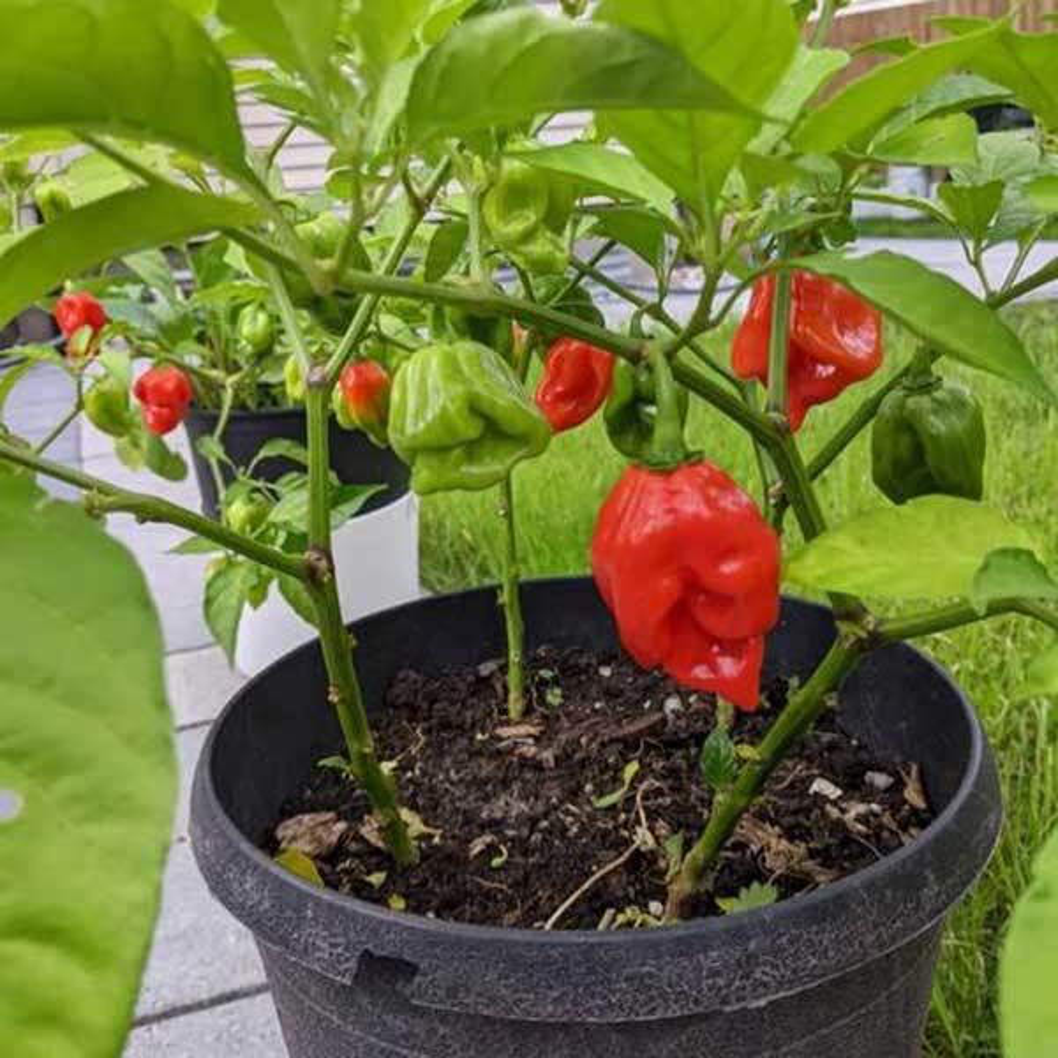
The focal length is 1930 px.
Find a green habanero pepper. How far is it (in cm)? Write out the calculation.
Pixel: (462, 418)
Endpoints: (397, 378), (531, 457)
Size in pixels = sqrt((531 - 397)**2 + (457 - 378)**2) = 156 px
Actual size ~ 3.5 cm
Distance from the camera = focal length * actual size / size in pixels = 1930 * 3.5 / 156 = 43.3 cm
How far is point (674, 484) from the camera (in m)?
0.43
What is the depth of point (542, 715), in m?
0.65
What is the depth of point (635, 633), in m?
0.44
